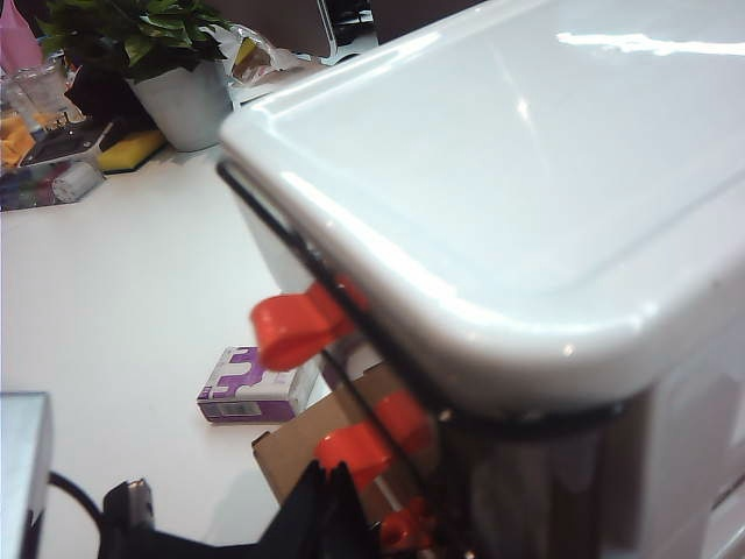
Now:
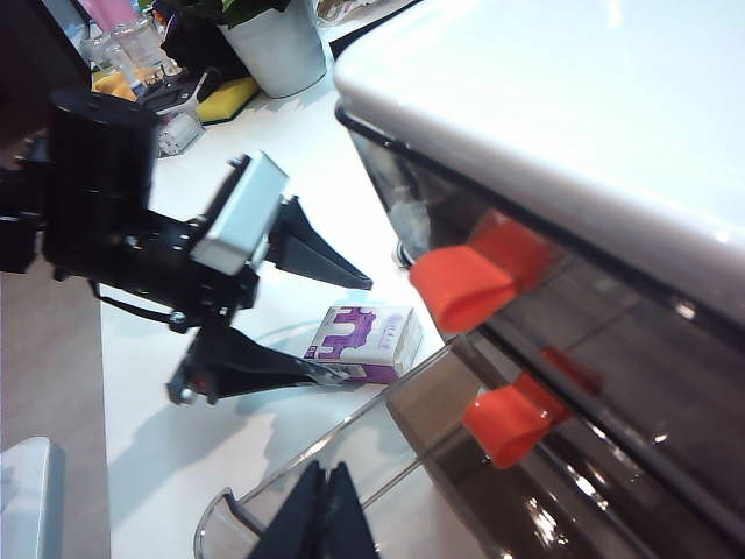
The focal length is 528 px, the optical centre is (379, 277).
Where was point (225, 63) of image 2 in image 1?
[133, 114]
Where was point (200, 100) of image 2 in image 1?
[103, 150]
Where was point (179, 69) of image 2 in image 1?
[84, 117]
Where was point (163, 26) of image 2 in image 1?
[73, 72]
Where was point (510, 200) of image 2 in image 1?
moved
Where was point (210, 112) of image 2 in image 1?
[112, 161]
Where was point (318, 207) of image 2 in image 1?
[215, 262]
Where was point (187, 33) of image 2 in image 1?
[93, 83]
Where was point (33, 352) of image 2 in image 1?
out of view
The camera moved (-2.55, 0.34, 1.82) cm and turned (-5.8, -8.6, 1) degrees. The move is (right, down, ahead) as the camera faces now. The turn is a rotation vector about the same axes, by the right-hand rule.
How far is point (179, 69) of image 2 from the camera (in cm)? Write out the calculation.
In image 1: (84, 117)
Lens distortion: small
Without the rotation = (84, 117) rotated by (5.8, 8.6, -1) degrees = (170, 74)
Shift in x = 170 - 179 = -9 px, too small to triangulate
Depth by eye ≈ 107.7 cm
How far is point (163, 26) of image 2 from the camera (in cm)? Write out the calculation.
In image 1: (73, 72)
Lens distortion: small
Without the rotation = (73, 72) rotated by (5.8, 8.6, -1) degrees = (157, 30)
Shift in x = 157 - 163 = -6 px, too small to triangulate
Depth by eye ≈ 120.8 cm
